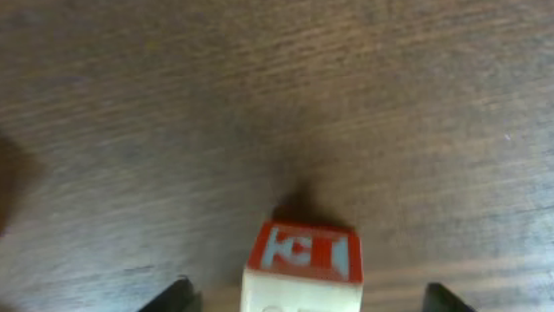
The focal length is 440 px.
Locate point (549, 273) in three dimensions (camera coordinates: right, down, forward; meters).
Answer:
(0.082, 0.035, 0.125)

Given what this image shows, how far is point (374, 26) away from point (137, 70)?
0.071 meters

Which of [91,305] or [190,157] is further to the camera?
[91,305]

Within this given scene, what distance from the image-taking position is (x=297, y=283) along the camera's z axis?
0.106 m

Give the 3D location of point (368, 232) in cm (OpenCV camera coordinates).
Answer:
(2.8, 2.3, 13.2)

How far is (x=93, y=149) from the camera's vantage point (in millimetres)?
142

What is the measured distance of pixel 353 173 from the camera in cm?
12.8

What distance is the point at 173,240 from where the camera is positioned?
0.477 ft

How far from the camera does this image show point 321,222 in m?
0.134

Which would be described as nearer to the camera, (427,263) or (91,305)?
(427,263)

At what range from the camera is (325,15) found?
118 mm

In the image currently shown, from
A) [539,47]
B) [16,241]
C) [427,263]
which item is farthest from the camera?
[16,241]

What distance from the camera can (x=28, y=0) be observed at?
13.3cm

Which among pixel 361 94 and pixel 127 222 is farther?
pixel 127 222

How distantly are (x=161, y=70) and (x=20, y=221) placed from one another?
76mm

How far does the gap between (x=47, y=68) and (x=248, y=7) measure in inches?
2.62

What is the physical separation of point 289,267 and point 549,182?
77 mm

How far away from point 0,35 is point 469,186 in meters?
0.149

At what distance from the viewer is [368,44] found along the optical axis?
0.117 m

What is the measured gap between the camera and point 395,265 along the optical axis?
0.437 feet

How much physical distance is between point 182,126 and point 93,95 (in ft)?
0.098

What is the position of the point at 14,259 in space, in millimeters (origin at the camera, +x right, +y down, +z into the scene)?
(-92, 36, 160)

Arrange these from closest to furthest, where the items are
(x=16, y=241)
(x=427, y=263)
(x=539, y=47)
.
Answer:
1. (x=539, y=47)
2. (x=427, y=263)
3. (x=16, y=241)
